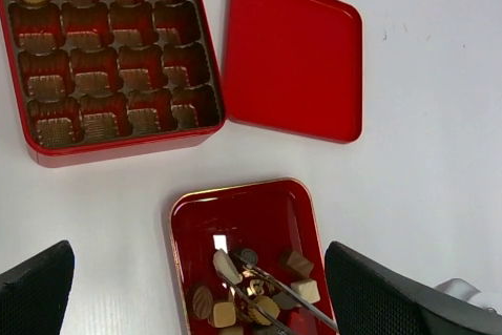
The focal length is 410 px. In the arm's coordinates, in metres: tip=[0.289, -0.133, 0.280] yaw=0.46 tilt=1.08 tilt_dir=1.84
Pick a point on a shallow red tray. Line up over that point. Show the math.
Shallow red tray: pixel (266, 217)
Spot straight below the gripper: (107, 267)
Offset right in the picture ≈ 0.168 m
Offset up in the picture ≈ 0.056 m
Picture right, in the arm's axes = (cos(yaw), sin(yaw)) = (cos(0.46), sin(0.46)) = (0.896, 0.444)
Picture up, in the arm's axes = (-sin(yaw), cos(yaw)) = (-0.444, 0.896)
Move = offset right * picture right + offset up * picture up = 0.168 * (0.896, 0.444) + 0.056 * (-0.444, 0.896) = (0.126, 0.125) m
New position = tip + move = (0.289, -0.133) + (0.126, 0.125) = (0.415, -0.008) m
Distance to move = sqrt(0.126^2 + 0.125^2) = 0.177 m
Lined up before the move (within 0.02 m)? 0.177 >= 0.02, so no
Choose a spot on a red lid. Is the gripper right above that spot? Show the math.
Red lid: pixel (294, 49)
Spot straight below the gripper: (107, 267)
Offset right in the picture ≈ 0.207 m
Offset up in the picture ≈ 0.259 m
Picture right, in the arm's axes = (cos(yaw), sin(yaw)) = (cos(0.46), sin(0.46)) = (0.896, 0.444)
Picture up, in the arm's axes = (-sin(yaw), cos(yaw)) = (-0.444, 0.896)
Move = offset right * picture right + offset up * picture up = 0.207 * (0.896, 0.444) + 0.259 * (-0.444, 0.896) = (0.070, 0.324) m
New position = tip + move = (0.289, -0.133) + (0.070, 0.324) = (0.359, 0.191) m
Distance to move = sqrt(0.070^2 + 0.324^2) = 0.331 m
Lined up (within 0.02 m)? 0.331 >= 0.02, so no
